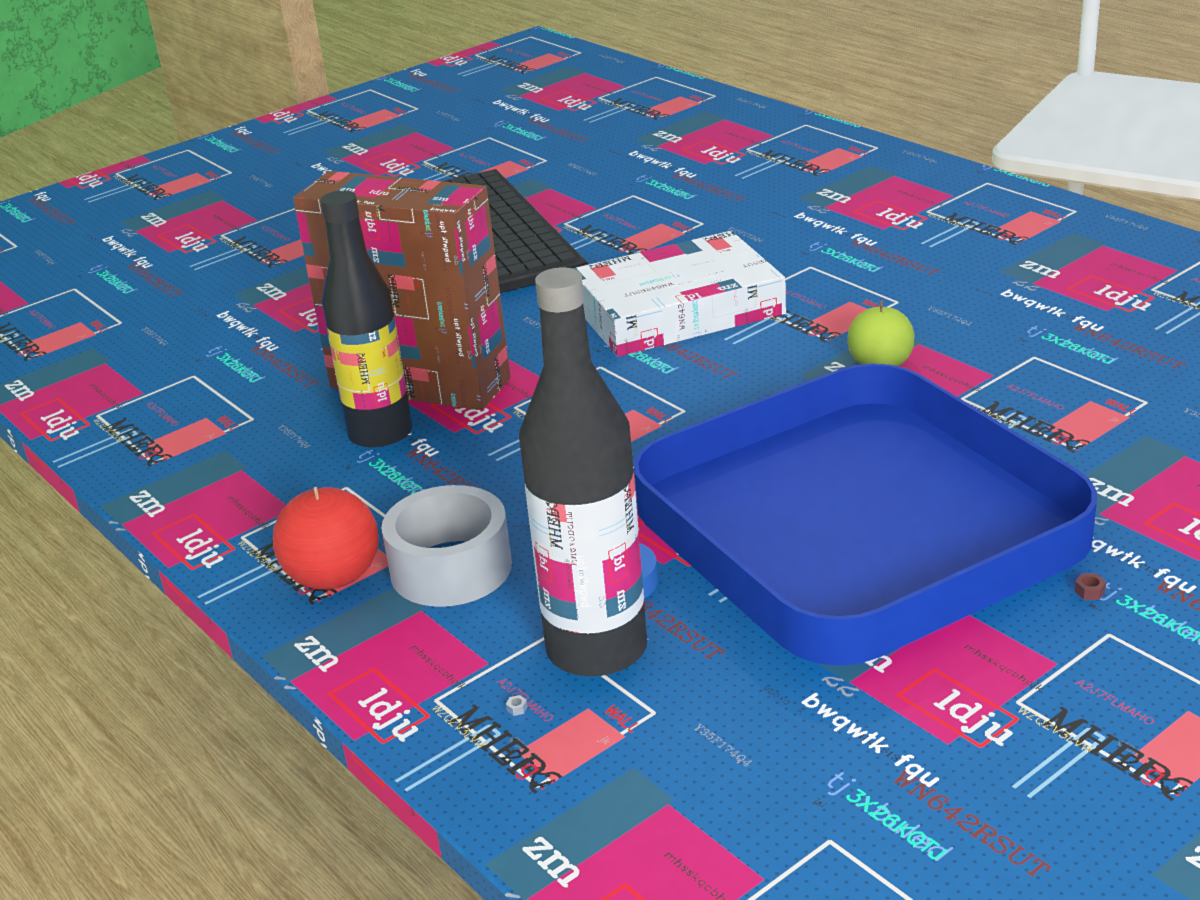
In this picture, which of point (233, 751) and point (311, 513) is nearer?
point (311, 513)

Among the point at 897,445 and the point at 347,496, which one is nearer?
the point at 347,496

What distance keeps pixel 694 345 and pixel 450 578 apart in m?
0.442

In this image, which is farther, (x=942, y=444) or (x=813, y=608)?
(x=942, y=444)

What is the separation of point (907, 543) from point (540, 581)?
0.309m

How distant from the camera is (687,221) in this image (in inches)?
71.27

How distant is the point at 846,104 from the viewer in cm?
403.7

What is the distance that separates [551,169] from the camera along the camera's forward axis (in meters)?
1.972

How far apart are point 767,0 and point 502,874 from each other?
4.180 metres

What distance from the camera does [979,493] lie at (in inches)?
51.48

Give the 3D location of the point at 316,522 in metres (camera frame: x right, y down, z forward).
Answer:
(-0.217, 0.056, 1.229)

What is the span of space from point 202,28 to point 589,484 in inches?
98.47

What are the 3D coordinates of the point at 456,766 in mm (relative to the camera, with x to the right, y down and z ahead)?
(-98, 215, 1089)

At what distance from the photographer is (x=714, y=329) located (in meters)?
1.581

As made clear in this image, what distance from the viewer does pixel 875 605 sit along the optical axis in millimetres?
1196

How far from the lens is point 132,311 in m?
1.728

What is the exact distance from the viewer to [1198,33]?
4.272 metres

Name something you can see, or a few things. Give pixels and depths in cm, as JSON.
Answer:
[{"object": "nut", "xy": [1090, 586], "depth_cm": 119.8}]
